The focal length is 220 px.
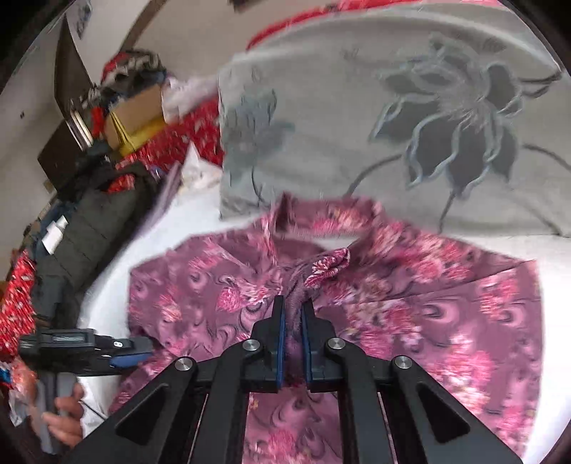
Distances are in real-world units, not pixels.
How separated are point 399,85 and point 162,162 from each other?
0.739 meters

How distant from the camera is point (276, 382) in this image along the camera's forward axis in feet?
0.222

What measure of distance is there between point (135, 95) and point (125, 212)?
1.744 feet

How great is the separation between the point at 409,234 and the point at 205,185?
469 mm

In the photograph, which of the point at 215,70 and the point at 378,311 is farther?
the point at 215,70

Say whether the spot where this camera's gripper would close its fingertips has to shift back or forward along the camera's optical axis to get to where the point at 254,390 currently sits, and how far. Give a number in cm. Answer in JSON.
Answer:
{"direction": "back", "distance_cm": 6.1}

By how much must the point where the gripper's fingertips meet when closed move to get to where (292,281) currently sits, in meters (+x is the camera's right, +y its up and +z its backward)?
(0.002, 0.013, -0.012)

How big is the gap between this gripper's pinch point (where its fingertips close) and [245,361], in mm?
60

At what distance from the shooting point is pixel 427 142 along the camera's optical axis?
0.160 metres

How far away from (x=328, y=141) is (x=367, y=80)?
0.270 feet

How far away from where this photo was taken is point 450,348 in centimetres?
10.2

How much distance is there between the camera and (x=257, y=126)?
0.256m

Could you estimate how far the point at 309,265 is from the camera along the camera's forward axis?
0.474ft

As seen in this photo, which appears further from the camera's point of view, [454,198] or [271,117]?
[271,117]

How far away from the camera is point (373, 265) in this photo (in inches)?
6.58

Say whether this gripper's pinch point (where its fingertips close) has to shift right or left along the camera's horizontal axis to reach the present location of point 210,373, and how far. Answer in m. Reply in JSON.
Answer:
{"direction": "left", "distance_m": 0.030}

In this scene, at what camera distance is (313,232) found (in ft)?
0.721

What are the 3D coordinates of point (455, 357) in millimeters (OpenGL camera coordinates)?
(108, -73, -97)

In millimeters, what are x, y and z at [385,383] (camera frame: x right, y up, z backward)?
(36, -52, -64)

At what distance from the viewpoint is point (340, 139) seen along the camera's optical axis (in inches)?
8.05

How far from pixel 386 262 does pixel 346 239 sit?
0.165ft

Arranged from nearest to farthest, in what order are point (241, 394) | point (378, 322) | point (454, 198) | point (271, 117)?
point (241, 394) → point (378, 322) → point (454, 198) → point (271, 117)

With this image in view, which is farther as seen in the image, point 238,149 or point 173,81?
point 173,81

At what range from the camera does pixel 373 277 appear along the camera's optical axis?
0.162 meters

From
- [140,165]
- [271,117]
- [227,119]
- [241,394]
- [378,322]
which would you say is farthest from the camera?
[140,165]

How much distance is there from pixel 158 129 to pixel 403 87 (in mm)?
875

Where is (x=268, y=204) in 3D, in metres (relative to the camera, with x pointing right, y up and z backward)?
(-0.026, 0.052, -0.280)
